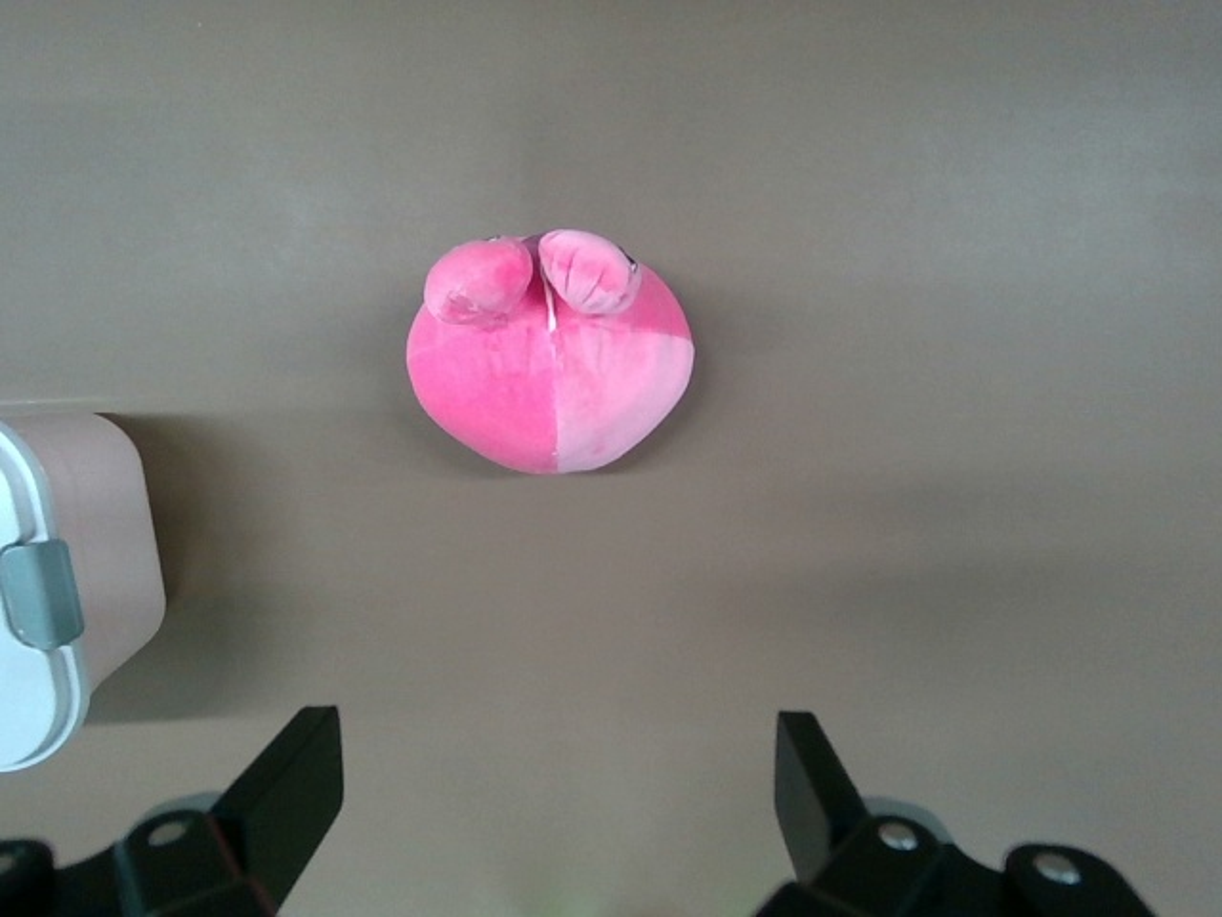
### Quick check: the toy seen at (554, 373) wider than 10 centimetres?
yes

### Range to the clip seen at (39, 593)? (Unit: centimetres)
43

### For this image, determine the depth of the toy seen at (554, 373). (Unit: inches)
17

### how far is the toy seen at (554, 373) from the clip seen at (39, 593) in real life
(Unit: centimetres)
33

